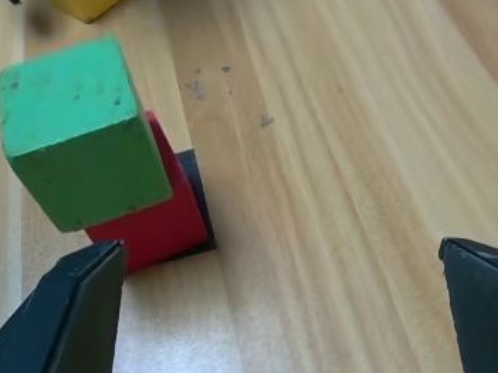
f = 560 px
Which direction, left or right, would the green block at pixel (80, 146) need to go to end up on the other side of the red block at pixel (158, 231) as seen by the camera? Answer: right
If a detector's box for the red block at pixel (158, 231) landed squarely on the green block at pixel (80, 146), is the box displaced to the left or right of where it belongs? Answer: left
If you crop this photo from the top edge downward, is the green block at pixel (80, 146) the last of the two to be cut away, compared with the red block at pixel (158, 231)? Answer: no
